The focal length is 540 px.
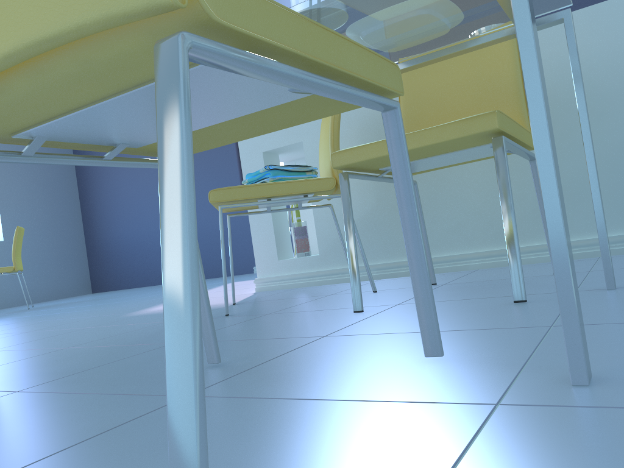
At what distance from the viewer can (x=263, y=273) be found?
2.46m

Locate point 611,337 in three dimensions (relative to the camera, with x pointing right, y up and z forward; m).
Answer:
(0.37, -0.13, 0.67)

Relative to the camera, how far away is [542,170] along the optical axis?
51cm

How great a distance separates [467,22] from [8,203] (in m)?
5.94

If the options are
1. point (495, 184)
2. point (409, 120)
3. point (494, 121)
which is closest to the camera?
point (494, 121)

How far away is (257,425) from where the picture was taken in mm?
531

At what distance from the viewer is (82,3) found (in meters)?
0.36

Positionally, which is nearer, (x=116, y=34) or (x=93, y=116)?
(x=116, y=34)

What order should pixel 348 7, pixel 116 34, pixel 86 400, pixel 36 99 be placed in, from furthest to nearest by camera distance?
pixel 348 7 > pixel 86 400 > pixel 36 99 > pixel 116 34

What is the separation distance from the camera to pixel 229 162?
17.5 feet

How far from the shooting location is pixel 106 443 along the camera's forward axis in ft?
1.78

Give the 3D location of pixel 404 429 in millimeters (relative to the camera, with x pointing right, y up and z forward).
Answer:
(78, -167, 459)

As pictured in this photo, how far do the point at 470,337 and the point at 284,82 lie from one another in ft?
1.64

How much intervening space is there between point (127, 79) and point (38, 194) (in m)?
6.41

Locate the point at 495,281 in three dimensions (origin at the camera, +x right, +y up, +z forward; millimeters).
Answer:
(500, -130, 1471)

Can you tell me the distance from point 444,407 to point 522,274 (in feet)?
2.01

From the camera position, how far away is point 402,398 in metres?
0.55

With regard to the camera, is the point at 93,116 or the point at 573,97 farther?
the point at 573,97

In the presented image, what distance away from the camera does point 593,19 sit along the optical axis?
1.73m

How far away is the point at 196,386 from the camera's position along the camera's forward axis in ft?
0.99

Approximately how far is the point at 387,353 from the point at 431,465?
385 millimetres

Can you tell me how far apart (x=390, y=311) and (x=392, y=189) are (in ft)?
3.23
